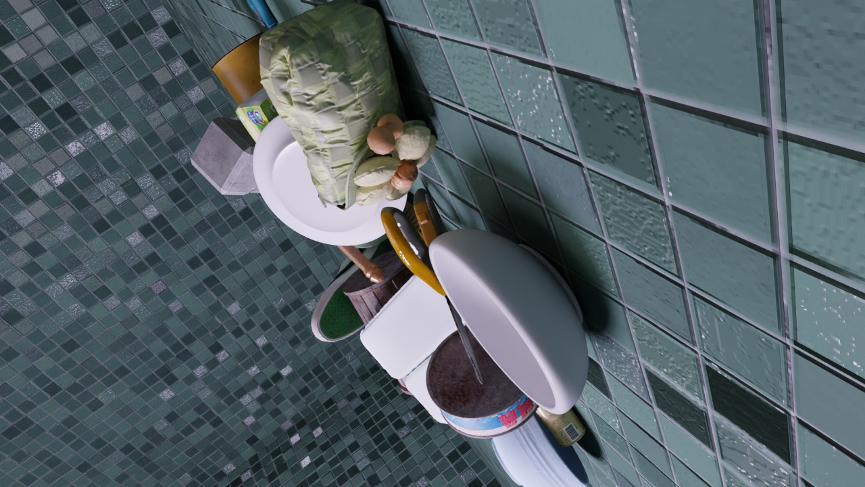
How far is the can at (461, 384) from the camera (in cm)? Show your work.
Edge pixels: (437, 347), (511, 430)
True size across the line of sight ≈ 12.7 cm
Size in the image = √((511 - 437)² + (430 - 347)²) = 111 px
Focal length ≈ 620 px
Distance = focal length · true size / size in the image = 620 · 12.7 / 111 = 70.9 cm
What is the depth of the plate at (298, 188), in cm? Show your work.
Edge pixels: (253, 151), (383, 235)
True size across the line of sight ≈ 18.3 cm
Size in the image = √((383 - 253)² + (235 - 151)²) = 155 px
Distance = focal length · true size / size in the image = 620 · 18.3 / 155 = 73.2 cm
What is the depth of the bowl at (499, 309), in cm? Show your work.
Edge pixels: (438, 235), (574, 405)
True size across the line of sight ≈ 18.3 cm
Size in the image = √((574 - 438)² + (405 - 235)²) = 218 px
Distance = focal length · true size / size in the image = 620 · 18.3 / 218 = 52.0 cm
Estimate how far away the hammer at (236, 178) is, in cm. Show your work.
Edge pixels: (218, 118), (374, 280)
True size across the line of sight ≈ 32.8 cm
Size in the image = √((374 - 218)² + (280 - 118)²) = 225 px
Distance = focal length · true size / size in the image = 620 · 32.8 / 225 = 90.4 cm
